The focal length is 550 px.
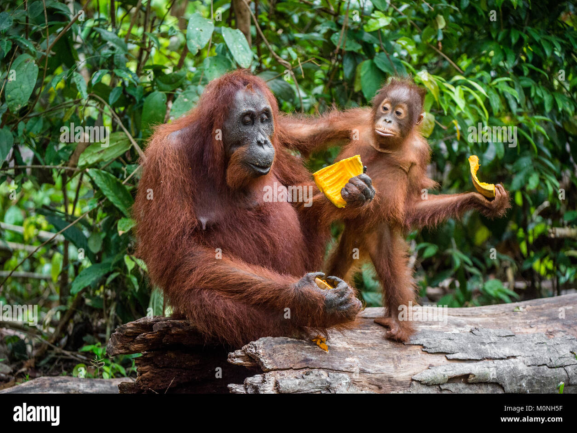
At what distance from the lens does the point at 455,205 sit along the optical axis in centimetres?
422

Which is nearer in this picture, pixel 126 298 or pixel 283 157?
pixel 283 157

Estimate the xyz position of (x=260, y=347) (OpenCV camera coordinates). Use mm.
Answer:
(-167, 766, 3244)

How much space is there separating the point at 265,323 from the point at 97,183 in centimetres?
192

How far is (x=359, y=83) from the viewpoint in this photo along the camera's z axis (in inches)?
213

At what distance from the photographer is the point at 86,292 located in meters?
5.52

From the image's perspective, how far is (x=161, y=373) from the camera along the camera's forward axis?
3.73 m

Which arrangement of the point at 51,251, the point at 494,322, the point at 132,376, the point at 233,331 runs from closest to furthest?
1. the point at 233,331
2. the point at 494,322
3. the point at 132,376
4. the point at 51,251

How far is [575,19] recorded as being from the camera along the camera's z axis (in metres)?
5.64

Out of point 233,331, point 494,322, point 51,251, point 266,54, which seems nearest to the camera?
point 233,331

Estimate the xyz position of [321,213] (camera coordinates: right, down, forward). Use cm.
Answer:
(25, -2, 417)

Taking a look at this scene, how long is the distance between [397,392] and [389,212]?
1.35 metres

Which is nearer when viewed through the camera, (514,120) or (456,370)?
(456,370)

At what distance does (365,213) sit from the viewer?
413 centimetres

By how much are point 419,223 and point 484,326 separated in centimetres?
91

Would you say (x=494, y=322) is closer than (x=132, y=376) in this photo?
Yes

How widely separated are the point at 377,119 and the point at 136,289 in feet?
8.33

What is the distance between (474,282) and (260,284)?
3846 mm

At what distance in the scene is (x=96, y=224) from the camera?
5.21 m

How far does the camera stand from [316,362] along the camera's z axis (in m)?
3.32

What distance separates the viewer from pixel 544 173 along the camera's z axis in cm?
548

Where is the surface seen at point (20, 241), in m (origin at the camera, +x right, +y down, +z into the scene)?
(-3.30, 0.31, 6.82)

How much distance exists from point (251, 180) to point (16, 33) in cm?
262
